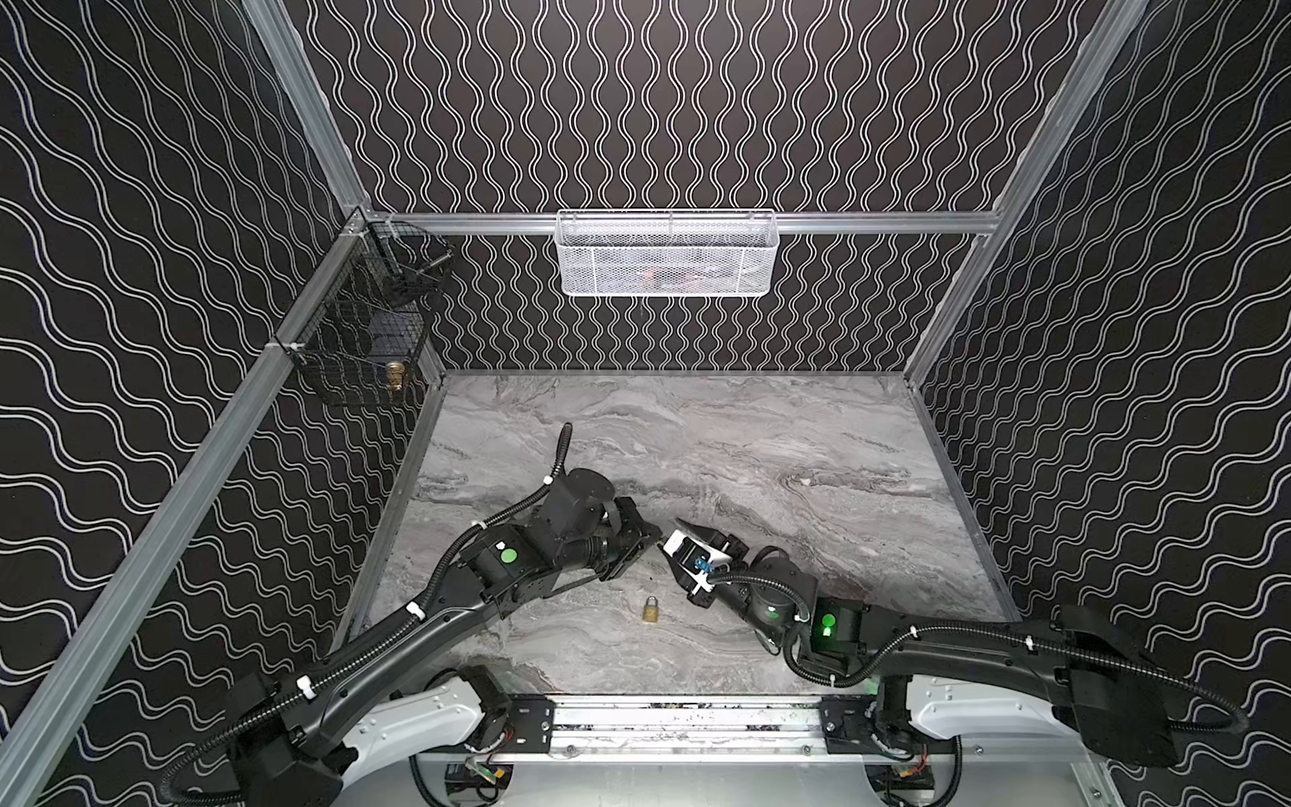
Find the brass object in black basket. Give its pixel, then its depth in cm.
(395, 368), 82.3 cm
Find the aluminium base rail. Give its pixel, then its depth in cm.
(622, 730), 76.8 cm
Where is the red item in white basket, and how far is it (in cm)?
(651, 273), 97.1 cm
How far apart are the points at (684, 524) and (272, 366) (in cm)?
60.8
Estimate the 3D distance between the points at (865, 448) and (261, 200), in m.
1.15
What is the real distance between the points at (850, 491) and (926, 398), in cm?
40.9
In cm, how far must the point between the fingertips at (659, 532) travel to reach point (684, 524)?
4.7
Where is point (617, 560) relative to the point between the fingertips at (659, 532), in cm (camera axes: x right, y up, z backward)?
-5.5, -1.7, 8.5
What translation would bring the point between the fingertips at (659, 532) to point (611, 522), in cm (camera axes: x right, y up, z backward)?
-6.3, 3.1, 8.3
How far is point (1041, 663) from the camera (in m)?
0.45
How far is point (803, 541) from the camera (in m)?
0.95
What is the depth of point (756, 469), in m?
1.06
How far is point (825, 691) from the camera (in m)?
0.79
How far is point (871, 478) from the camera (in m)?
1.04
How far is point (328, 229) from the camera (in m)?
0.87
